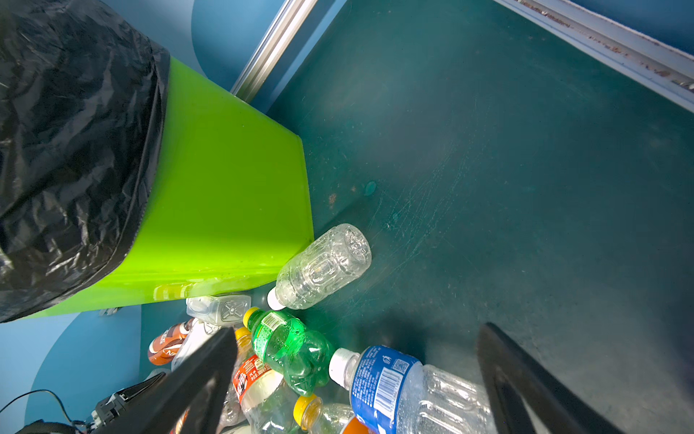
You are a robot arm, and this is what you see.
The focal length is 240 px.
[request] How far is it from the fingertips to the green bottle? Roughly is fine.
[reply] ~0.24 m
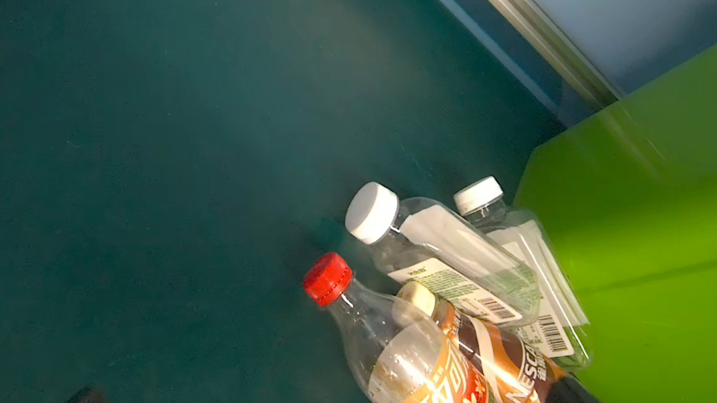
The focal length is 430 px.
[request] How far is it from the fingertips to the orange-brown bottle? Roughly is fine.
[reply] ~0.26 m
